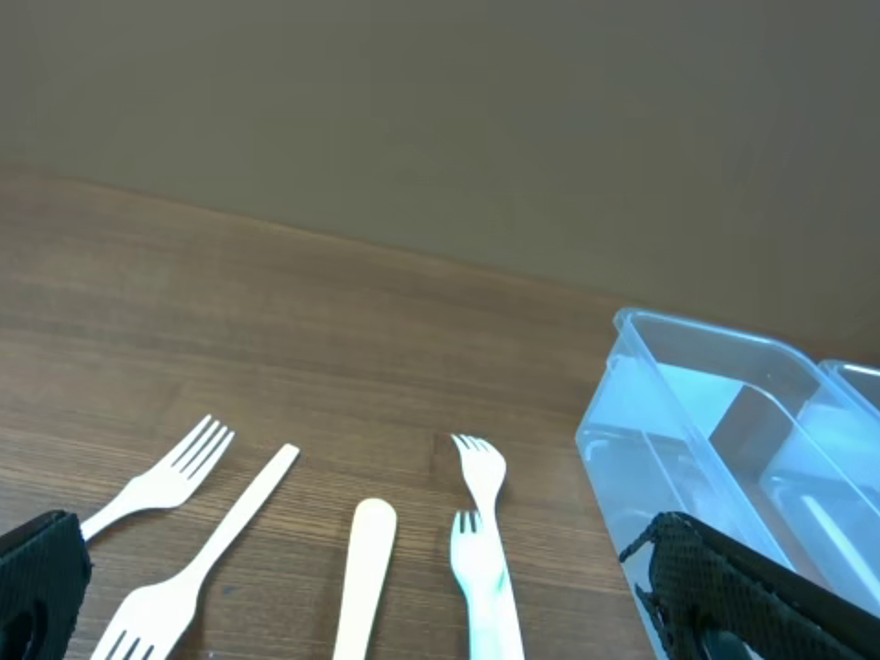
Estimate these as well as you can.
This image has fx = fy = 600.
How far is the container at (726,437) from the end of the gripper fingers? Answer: 0.408 metres.
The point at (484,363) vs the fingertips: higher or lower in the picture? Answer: Higher.
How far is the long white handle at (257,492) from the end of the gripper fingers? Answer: 0.231 metres.
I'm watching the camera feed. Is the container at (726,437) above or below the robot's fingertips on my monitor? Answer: Above.
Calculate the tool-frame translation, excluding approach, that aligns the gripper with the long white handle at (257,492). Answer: Left 0.060 metres, then down 0.141 metres.
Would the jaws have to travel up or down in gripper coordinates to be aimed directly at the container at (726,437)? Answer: Down.
